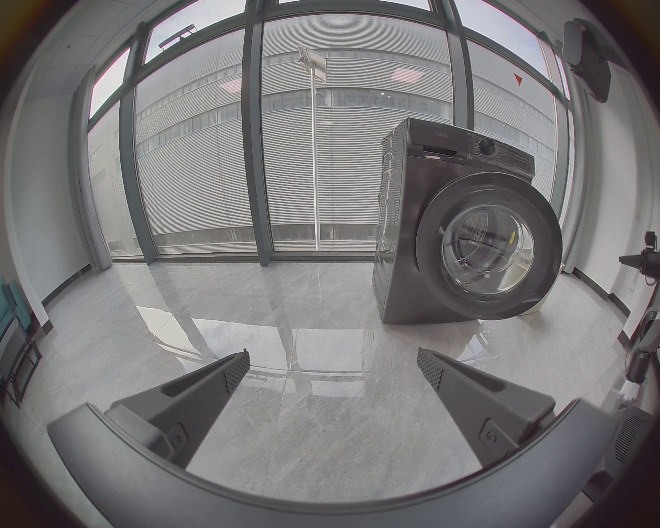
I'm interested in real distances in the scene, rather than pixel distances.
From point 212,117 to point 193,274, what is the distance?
124.2 cm

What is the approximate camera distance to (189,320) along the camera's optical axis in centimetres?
80.4

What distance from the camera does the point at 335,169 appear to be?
1.151m

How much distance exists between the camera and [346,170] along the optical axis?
115.0 cm

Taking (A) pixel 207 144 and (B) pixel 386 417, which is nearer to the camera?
(B) pixel 386 417

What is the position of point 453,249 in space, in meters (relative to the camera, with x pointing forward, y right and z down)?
(0.604, 0.478, -0.052)

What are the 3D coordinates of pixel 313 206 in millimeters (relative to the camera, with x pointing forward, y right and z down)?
(1285, -121, -416)

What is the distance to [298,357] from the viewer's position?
0.660m

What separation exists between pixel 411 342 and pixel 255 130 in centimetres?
151.3

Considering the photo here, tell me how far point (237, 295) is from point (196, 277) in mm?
519

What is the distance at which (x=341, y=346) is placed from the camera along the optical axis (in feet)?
2.326

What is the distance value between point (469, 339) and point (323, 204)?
1.221 meters

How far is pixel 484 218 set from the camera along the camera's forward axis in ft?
1.762

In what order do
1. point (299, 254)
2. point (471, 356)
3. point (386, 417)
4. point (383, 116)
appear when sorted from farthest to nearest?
point (299, 254)
point (383, 116)
point (471, 356)
point (386, 417)

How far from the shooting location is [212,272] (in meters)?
1.282

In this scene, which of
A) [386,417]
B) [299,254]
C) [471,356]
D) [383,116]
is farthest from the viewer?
[299,254]

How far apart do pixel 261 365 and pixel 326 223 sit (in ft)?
3.419

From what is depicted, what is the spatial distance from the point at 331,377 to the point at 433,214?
0.678 metres

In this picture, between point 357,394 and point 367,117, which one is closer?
point 357,394

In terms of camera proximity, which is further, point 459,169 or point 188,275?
point 188,275

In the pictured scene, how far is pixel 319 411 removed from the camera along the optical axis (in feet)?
1.543

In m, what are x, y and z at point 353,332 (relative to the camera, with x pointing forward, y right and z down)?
(0.772, 0.108, 0.318)

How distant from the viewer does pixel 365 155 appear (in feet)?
3.588
